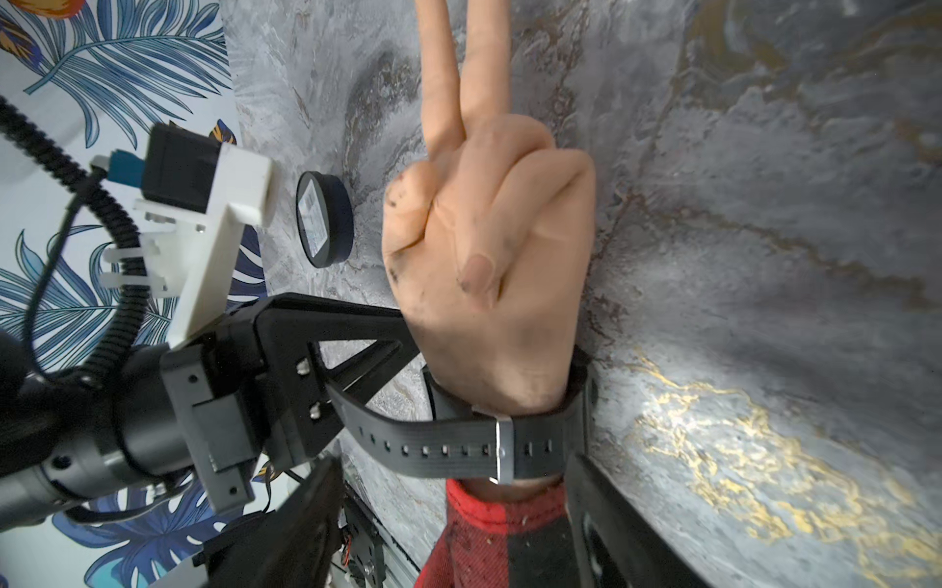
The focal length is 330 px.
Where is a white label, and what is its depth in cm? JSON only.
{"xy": [309, 209], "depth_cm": 29.8}
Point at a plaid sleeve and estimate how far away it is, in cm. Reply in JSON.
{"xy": [505, 544], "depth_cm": 13.2}
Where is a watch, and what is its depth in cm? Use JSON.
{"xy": [472, 444], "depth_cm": 10.9}
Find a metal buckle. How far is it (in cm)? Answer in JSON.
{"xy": [502, 421], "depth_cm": 10.7}
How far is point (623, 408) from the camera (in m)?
0.136
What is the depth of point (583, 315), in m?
0.143
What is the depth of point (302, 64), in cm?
31.1
